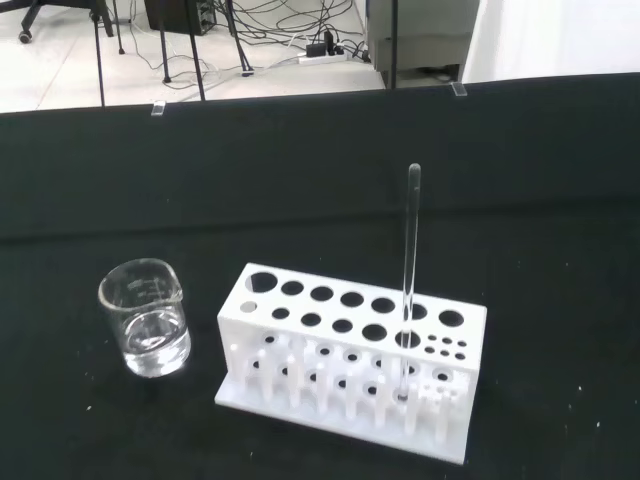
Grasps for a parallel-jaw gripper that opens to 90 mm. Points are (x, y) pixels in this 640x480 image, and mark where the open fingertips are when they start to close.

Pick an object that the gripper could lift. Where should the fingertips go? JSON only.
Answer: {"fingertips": [[94, 320], [190, 288]]}

